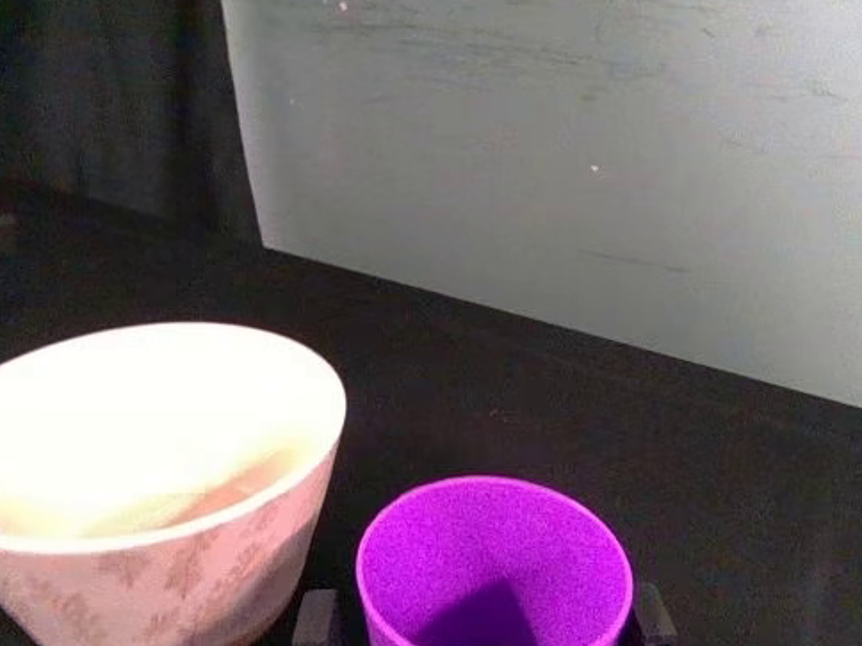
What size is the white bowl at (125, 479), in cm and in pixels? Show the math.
Physical span ≈ 13.3 cm
Opposite edges: (4, 609), (291, 340)
Span in the image = √((291 - 4)² + (609 - 340)²) = 393 px
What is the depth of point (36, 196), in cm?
71.8
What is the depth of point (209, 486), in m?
0.300
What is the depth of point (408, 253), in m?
0.885
